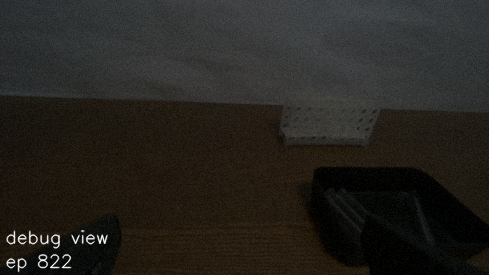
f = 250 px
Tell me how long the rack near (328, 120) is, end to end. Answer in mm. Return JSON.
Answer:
{"value_mm": 190}
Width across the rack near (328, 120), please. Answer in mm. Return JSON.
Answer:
{"value_mm": 99}
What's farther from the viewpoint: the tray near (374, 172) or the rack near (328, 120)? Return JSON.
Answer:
{"value": "rack"}
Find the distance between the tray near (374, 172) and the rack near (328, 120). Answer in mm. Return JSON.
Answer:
{"value_mm": 140}
